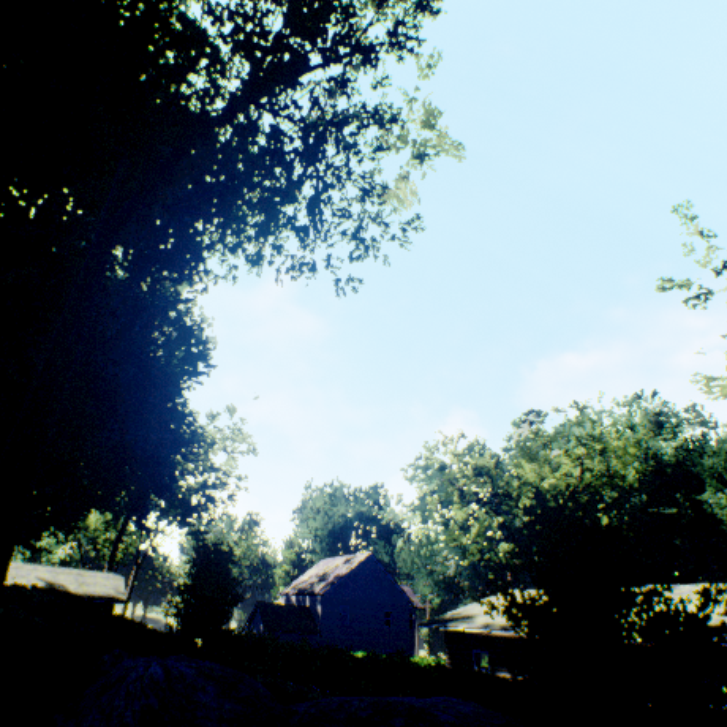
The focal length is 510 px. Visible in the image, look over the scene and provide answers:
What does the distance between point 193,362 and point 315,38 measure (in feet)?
73.6

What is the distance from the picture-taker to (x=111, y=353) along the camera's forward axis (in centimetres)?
2575

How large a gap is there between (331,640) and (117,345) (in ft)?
117

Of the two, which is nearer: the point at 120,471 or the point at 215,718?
the point at 215,718

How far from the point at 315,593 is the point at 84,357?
3348cm

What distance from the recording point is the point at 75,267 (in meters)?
23.3

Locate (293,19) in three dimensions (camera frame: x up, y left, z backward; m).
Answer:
(7.75, 1.65, -11.51)

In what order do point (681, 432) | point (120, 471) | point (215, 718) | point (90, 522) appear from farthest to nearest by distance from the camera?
point (681, 432) > point (90, 522) > point (120, 471) > point (215, 718)

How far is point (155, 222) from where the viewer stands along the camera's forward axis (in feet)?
71.4

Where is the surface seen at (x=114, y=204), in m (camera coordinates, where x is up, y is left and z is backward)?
(4.05, 6.41, -12.47)

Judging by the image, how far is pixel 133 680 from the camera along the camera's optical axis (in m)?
5.57

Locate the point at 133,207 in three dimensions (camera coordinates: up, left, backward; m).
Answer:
(3.84, 5.73, -12.10)

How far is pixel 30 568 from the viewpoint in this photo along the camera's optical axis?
37.2 m

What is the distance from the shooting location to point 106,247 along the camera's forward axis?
11.3 metres

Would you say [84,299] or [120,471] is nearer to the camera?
[84,299]

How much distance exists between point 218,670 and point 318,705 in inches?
61.2

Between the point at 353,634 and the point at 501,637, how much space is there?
95.8ft

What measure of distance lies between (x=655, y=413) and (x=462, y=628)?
55202 mm

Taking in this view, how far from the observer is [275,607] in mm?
47308

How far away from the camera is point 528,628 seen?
7.55 meters

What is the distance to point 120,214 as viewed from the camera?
39.0 ft

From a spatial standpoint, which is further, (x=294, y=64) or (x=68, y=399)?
(x=68, y=399)

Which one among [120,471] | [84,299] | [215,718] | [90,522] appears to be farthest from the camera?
[90,522]
